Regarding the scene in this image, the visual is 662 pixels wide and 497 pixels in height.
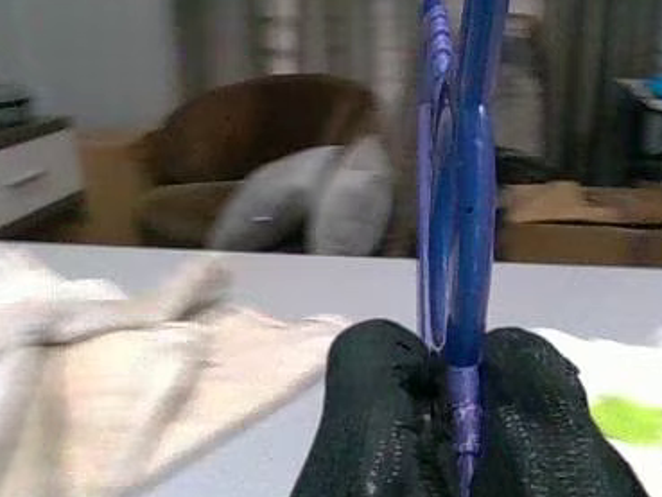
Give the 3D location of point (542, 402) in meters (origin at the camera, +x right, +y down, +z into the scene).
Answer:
(0.023, 0.016, 0.075)

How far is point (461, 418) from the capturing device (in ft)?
0.251

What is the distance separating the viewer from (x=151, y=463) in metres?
0.426

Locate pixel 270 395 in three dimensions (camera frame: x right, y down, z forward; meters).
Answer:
(-0.040, 0.100, 0.492)

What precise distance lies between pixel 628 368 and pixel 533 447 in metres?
0.454

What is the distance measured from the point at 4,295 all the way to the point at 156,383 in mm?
220

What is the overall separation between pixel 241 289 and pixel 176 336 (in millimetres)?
146

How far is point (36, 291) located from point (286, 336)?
237 millimetres

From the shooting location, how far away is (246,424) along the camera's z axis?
0.469 m

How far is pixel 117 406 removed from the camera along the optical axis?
17.82 inches

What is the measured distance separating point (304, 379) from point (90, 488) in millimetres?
166

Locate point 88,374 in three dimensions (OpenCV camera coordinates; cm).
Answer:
(-15.3, 8.1, 47.3)

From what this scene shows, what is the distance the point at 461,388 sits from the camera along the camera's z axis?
0.081m

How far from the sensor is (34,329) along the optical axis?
476 millimetres

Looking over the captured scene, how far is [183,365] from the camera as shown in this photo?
0.500 m

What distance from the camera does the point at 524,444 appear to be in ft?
0.228

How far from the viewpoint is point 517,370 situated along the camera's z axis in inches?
3.20
